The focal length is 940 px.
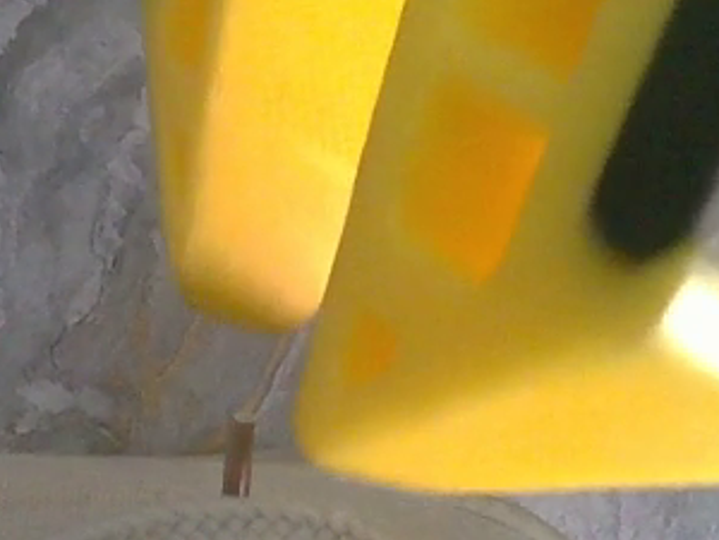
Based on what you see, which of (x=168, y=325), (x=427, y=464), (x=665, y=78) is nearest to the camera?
(x=665, y=78)

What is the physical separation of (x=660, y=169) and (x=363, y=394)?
2.7 centimetres

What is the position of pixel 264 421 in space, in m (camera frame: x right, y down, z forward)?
(-0.018, 0.029, 0.179)

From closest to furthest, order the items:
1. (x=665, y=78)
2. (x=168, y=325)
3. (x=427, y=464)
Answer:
(x=665, y=78) < (x=427, y=464) < (x=168, y=325)

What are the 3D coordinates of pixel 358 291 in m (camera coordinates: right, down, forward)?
(0.000, 0.001, 0.063)

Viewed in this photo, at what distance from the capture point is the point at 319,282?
96 millimetres

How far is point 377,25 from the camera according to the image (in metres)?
0.086

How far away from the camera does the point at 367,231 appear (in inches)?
2.42

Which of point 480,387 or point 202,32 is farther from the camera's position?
point 202,32

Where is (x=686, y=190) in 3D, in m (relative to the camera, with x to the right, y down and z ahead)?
(0.014, -0.003, 0.042)

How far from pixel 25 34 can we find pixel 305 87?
10.8 cm

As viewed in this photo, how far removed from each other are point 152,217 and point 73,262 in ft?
0.057

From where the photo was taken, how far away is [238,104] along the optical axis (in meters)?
0.083

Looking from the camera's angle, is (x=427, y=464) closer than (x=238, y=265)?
Yes

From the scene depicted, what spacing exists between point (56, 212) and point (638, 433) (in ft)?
0.446

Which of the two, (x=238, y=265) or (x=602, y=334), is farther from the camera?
(x=238, y=265)

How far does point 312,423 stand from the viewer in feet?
0.224

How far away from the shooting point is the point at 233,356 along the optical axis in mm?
178

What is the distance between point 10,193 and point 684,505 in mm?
154

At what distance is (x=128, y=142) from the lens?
0.176m

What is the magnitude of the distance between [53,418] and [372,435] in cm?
11.6

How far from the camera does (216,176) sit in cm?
8.5

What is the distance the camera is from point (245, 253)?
9.0 cm
